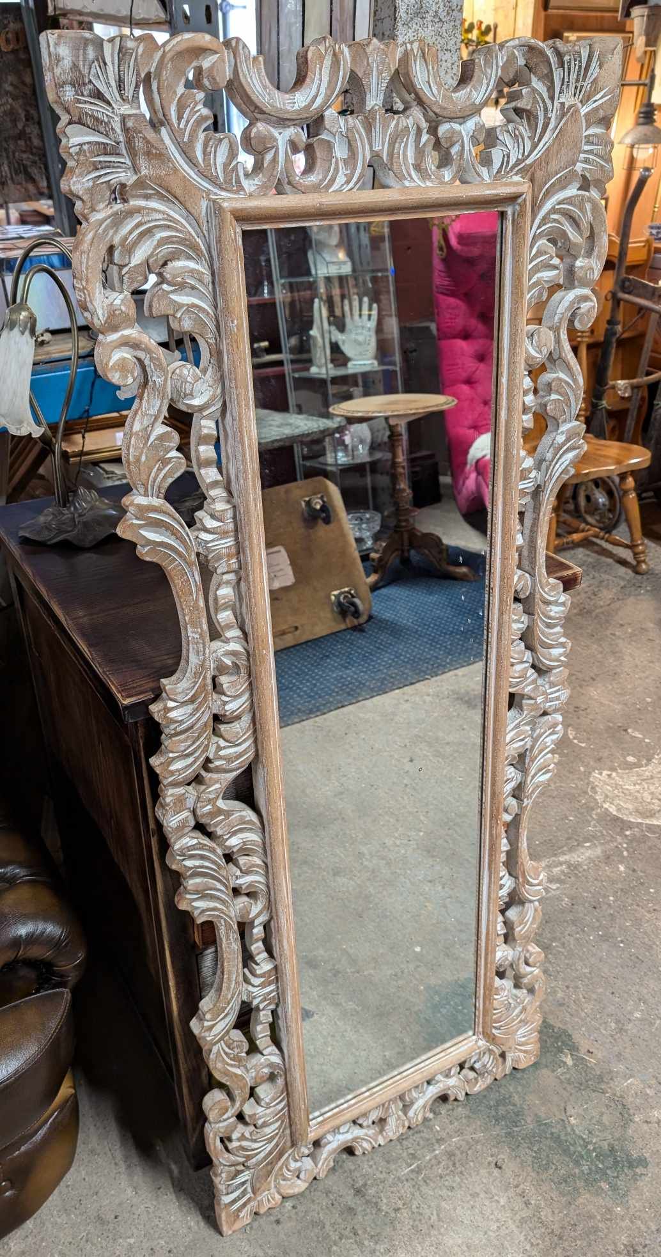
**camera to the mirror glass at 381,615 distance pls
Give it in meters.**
1.84 m

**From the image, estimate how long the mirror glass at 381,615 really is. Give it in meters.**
1.16 m

